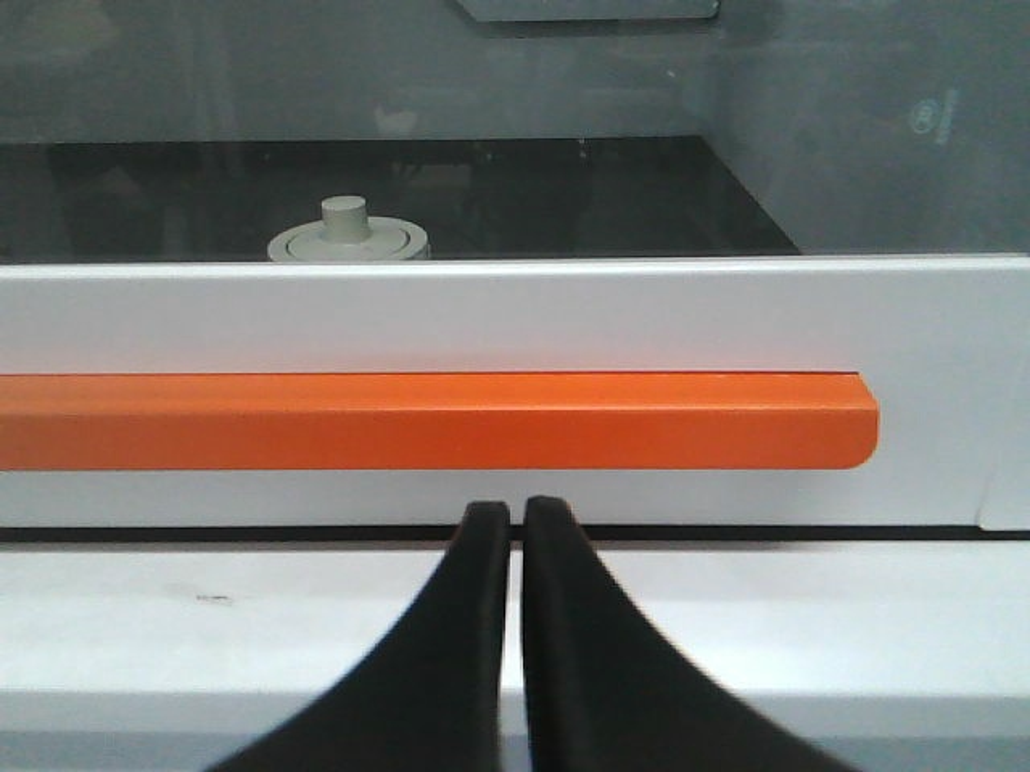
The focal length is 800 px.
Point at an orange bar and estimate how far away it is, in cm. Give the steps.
Pixel: (441, 418)
Edges: (439, 373), (439, 468)
Size in pixels = 468 - 373 = 95 px
Actual size ≈ 3.0 cm
Depth = focal length × actual size / size in pixels = 800 × 3.0 / 95 = 25.3 cm
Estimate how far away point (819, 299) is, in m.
0.240
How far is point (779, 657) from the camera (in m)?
0.228
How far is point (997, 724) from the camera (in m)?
0.216
